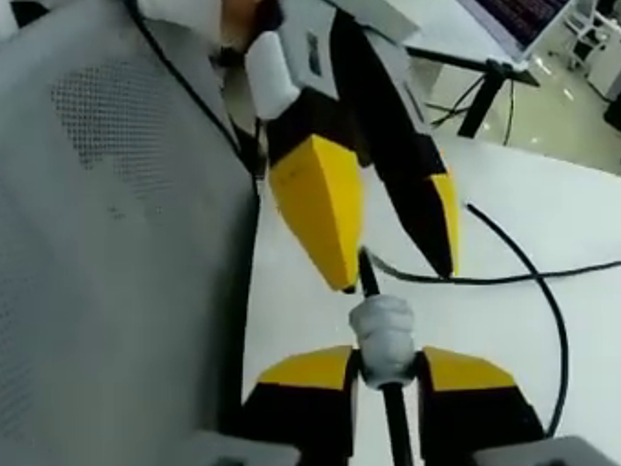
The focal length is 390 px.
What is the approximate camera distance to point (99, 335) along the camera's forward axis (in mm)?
191

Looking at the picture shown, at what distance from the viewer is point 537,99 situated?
94.37 inches

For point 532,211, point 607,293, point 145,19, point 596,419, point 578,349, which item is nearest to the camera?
point 145,19

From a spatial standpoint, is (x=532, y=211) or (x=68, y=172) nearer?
(x=68, y=172)

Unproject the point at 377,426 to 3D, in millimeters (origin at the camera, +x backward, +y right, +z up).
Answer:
(-274, 44, -154)

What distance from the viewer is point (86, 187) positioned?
0.192 meters

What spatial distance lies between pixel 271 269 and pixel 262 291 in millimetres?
25

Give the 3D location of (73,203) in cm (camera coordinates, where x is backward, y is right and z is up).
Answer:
(-18.3, -13.2, 1.1)

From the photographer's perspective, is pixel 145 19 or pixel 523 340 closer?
pixel 145 19

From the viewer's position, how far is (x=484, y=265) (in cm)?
39.2

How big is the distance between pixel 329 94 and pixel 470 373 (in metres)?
0.114

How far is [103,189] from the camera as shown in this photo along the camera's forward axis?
204 millimetres

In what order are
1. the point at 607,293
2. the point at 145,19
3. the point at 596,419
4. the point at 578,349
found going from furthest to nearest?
the point at 607,293, the point at 578,349, the point at 596,419, the point at 145,19

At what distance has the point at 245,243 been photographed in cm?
37.4

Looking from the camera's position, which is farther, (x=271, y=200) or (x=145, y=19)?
(x=271, y=200)

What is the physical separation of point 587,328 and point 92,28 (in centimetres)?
53.4

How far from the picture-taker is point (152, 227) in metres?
0.246

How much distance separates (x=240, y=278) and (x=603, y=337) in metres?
0.411

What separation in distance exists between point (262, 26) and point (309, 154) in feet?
0.236

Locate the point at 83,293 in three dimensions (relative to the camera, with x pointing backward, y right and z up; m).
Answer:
(-0.185, -0.128, -0.037)

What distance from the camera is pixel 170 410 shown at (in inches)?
9.02

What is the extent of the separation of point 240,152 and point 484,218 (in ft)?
0.975

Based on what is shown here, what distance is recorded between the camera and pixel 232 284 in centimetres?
34.1
